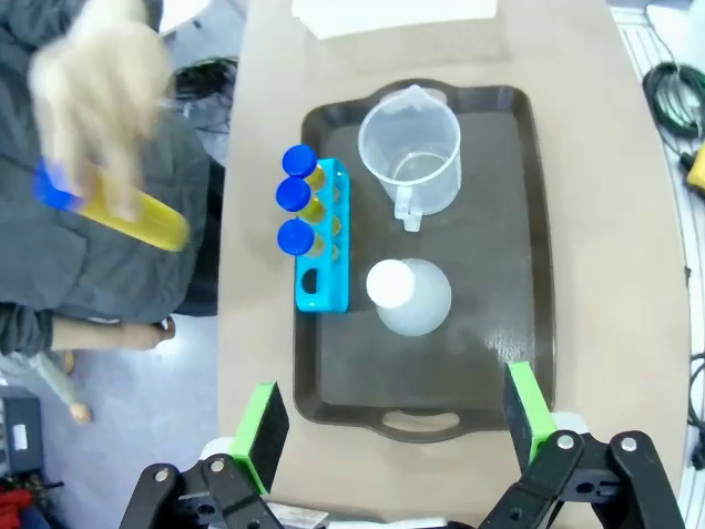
**Question:** In terms of distance from the camera, does pixel column 186, row 84 exceed pixel column 448, row 380? Return a boolean.
**Answer:** True

**Question:** If you stretched a string from pixel column 366, row 499 straight to pixel column 448, row 380, how long would it be? Measure in cm.
**Answer:** 17.7 cm.

**Question:** I want to know how far pixel column 147, row 368 is from the camera. Measure in cm.
**Answer:** 164.3 cm.

**Question:** Depth reading at pixel column 116, row 280? Measure in cm.
**Answer:** 54.3 cm.

